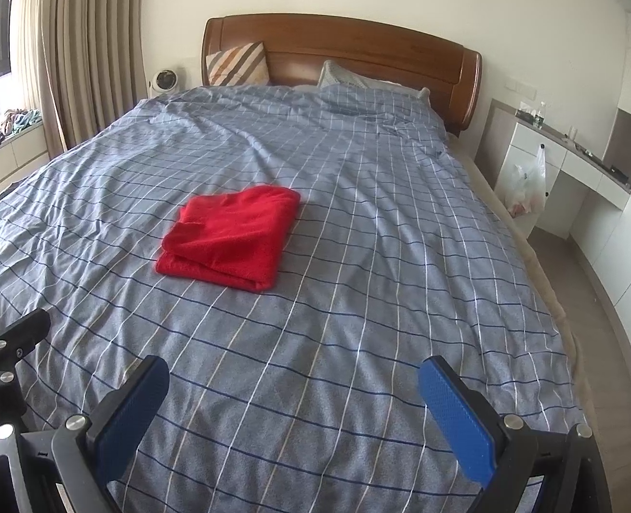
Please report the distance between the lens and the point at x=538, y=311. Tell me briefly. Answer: I'd estimate 0.42 m.
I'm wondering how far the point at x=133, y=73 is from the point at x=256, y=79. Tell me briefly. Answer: About 1.19 m, straight-line.
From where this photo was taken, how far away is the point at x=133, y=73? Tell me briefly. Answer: Estimated at 1.75 m.
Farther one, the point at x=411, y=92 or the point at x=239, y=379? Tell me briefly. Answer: The point at x=411, y=92 sits farther back.
